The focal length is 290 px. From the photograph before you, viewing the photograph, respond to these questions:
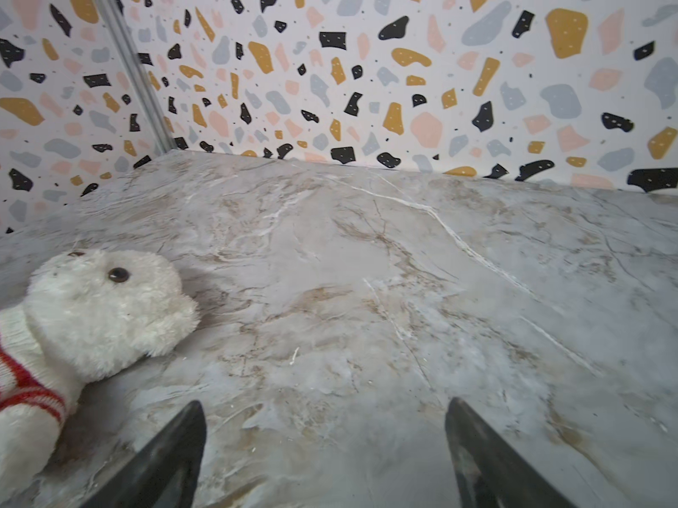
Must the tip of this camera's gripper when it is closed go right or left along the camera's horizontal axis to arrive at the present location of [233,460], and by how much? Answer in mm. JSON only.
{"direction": "left", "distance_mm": 73}

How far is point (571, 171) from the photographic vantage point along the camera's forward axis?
47.9 centimetres

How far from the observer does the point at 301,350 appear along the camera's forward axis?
275 mm

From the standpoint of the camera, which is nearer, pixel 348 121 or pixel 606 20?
pixel 606 20

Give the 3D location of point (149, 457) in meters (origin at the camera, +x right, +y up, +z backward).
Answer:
(-0.046, -0.046, -0.068)

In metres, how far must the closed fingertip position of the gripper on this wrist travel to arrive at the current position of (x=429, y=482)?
0.15

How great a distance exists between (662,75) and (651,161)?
110mm

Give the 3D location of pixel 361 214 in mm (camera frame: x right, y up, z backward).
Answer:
(32, 56, -440)

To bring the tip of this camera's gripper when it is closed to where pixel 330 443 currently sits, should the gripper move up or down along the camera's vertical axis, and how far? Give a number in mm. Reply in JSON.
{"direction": "down", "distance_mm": 83}

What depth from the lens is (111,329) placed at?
0.24 m

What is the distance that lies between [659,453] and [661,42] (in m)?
0.44

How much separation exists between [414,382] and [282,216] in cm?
30.5

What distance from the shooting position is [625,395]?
0.23 meters

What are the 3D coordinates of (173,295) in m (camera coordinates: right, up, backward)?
(-0.161, -0.038, -0.271)

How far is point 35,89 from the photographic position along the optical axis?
537 mm

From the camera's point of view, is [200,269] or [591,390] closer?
[591,390]

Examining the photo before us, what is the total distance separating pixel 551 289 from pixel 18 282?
0.68 meters

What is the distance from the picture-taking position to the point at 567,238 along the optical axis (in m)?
0.36

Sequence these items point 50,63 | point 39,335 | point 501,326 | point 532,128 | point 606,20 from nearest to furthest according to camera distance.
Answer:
point 39,335 → point 501,326 → point 606,20 → point 532,128 → point 50,63

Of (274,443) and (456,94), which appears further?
(456,94)

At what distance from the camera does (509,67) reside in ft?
1.43

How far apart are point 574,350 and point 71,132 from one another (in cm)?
92.3

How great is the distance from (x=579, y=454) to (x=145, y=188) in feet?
2.41

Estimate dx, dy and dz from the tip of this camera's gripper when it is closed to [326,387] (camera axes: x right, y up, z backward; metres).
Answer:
(-0.006, -0.058, -0.152)

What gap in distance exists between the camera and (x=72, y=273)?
22.7 cm

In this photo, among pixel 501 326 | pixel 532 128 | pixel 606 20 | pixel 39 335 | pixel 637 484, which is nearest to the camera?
pixel 637 484

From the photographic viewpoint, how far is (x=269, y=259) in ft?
1.24
